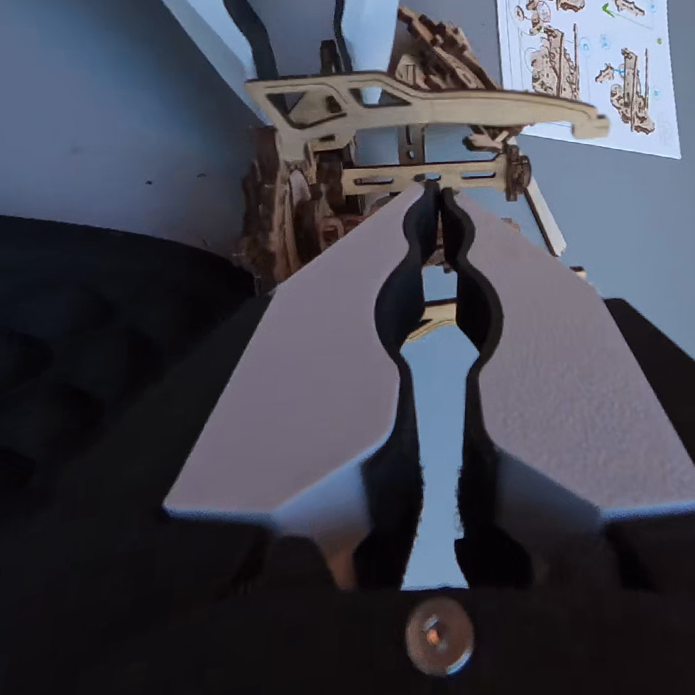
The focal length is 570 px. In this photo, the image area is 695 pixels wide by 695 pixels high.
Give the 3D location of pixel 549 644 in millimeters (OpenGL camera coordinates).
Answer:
(18, -25, -53)

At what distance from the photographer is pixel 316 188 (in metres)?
0.137

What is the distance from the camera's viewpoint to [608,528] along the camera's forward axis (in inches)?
2.51

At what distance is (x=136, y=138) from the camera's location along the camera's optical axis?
0.514ft

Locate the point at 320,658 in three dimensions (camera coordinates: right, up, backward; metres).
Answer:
(-0.001, -0.026, -0.056)

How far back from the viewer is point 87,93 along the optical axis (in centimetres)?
15.0

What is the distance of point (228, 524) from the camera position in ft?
0.234

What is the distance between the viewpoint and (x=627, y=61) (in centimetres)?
26.0

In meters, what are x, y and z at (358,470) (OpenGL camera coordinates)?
(0.002, -0.014, -0.073)

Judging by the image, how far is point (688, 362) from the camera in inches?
3.06

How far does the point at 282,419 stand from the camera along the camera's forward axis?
81 millimetres

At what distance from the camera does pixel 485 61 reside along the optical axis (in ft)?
0.702
